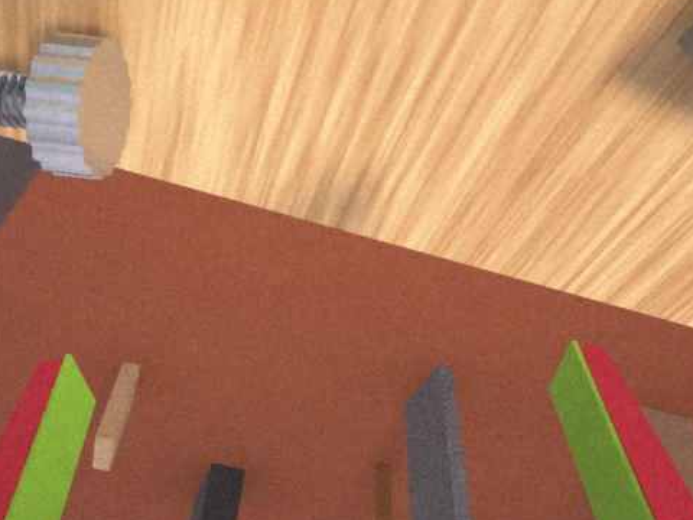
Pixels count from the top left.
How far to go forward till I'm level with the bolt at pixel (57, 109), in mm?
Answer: 56 mm
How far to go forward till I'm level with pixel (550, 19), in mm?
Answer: 81 mm
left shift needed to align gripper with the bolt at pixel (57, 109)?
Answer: Yep
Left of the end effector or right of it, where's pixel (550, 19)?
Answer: Right
